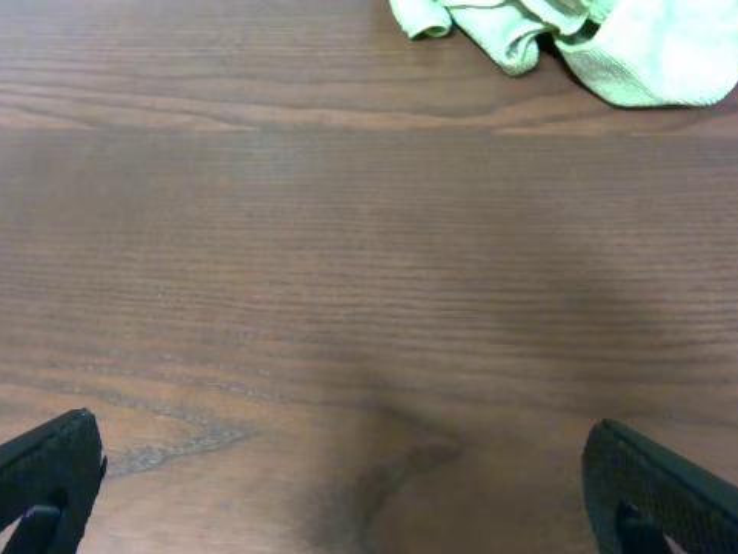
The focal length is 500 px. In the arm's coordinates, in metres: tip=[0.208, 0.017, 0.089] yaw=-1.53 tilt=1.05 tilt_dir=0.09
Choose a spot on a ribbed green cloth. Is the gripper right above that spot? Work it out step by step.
Ribbed green cloth: pixel (661, 56)
Going straight down, the gripper lands at: (362, 537)
Offset right in the image ~ 0.166 m
Offset up in the image ~ 0.226 m
Image right, in the arm's axes = (cos(yaw), sin(yaw)) = (cos(-1.53), sin(-1.53)) = (0.041, -0.999)
Image up, in the arm's axes = (-sin(yaw), cos(yaw)) = (0.999, 0.041)
Move = offset right * image right + offset up * image up = 0.166 * (0.041, -0.999) + 0.226 * (0.999, 0.041) = (0.233, -0.157) m
New position = tip + move = (0.208, 0.017) + (0.233, -0.157) = (0.441, -0.140) m
Length of the move = sqrt(0.233**2 + (-0.157)**2) = 0.281 m
Lined up (within 0.02 m)? 0.281 >= 0.02, so no
